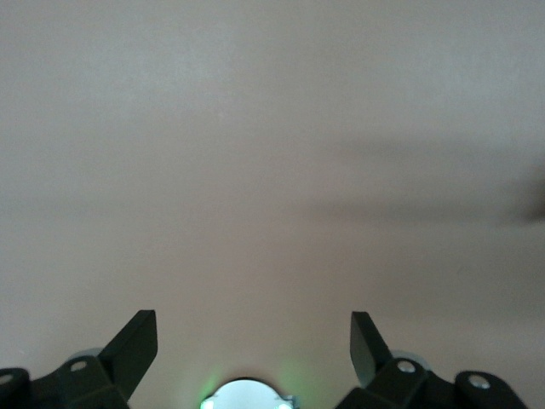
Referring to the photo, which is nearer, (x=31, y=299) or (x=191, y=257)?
(x=191, y=257)

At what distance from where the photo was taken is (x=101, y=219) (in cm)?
54.3

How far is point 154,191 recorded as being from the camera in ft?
1.72

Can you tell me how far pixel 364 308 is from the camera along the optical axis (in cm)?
57.2

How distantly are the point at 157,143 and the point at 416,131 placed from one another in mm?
389

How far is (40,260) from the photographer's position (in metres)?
0.57

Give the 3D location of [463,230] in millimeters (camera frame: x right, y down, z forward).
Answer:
(304, 36, 528)

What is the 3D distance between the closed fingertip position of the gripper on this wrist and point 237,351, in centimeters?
49.5

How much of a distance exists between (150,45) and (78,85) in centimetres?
12.4

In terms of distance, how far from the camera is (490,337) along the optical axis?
0.58 meters

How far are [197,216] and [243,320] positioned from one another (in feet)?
0.68

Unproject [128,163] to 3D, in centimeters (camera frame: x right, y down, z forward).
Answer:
(-22.9, -7.0, 51.2)

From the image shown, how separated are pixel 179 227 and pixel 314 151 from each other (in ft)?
0.82

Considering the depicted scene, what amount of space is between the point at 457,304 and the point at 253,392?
1.334 ft

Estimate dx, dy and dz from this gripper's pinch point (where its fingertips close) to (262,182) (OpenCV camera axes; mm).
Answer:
(-9, -102, 350)

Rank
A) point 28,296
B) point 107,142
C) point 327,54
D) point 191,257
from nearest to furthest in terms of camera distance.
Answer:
1. point 327,54
2. point 107,142
3. point 191,257
4. point 28,296

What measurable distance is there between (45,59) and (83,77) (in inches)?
2.28

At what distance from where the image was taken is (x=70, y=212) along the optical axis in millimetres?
542

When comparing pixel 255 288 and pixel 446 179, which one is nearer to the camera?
pixel 446 179

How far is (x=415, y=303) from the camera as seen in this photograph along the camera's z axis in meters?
0.57

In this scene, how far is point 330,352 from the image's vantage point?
603 millimetres

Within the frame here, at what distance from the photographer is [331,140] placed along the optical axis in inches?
19.37

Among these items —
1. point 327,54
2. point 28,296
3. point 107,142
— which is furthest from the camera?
point 28,296

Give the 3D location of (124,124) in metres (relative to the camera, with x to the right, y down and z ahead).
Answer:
(-0.226, -0.125, 0.494)

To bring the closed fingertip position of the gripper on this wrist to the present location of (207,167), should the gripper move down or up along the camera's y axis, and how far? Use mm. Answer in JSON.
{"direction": "up", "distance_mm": 125}

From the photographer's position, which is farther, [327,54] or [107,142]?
[107,142]

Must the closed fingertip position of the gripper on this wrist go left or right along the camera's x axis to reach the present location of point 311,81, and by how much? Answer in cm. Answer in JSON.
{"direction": "right", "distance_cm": 6.2}
